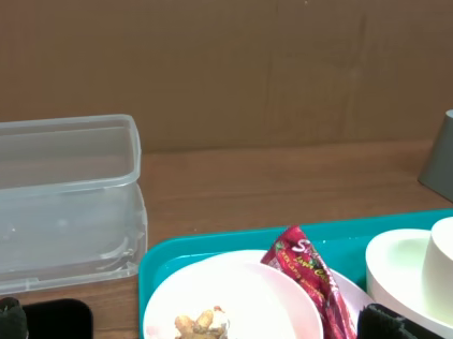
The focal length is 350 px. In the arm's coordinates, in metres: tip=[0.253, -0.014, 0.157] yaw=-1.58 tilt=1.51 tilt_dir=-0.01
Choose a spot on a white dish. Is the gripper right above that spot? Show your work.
White dish: at (396, 250)
Spot straight below the gripper: below the image
Gap right in the image ≈ 0.187 m
Gap up in the image ≈ 0.187 m
Image right, in the arm's axes = (cos(yaw), sin(yaw)) = (cos(-1.58), sin(-1.58)) = (-0.009, -1.000)
Image up, in the arm's axes = (-sin(yaw), cos(yaw)) = (1.000, -0.009)
Move = gap right × image right + gap up × image up = 0.187 × (-0.009, -1.000) + 0.187 × (1.000, -0.009) = (0.185, -0.189) m
Target = tip + move = (0.253, -0.014) + (0.185, -0.189) = (0.438, -0.203) m
Length of the move = √(0.185² + (-0.189)²) = 0.264 m
Lined up (within 0.02 m)? 0.264 ≥ 0.02, so no
